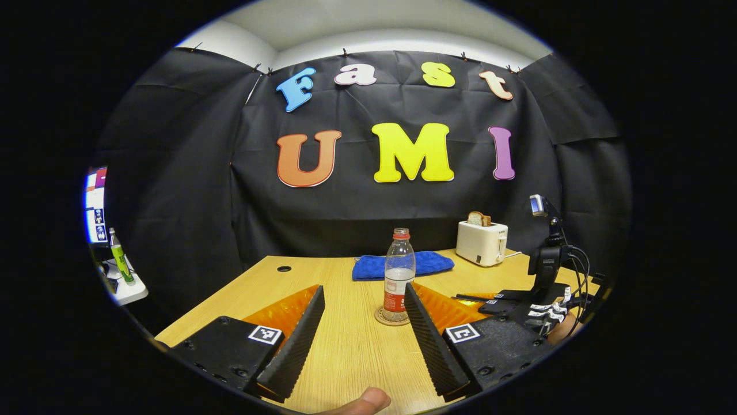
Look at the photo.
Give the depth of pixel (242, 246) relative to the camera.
0.641 meters, roughly.
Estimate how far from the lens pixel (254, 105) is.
Maybe 0.651 meters.
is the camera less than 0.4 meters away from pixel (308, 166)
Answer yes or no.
No.
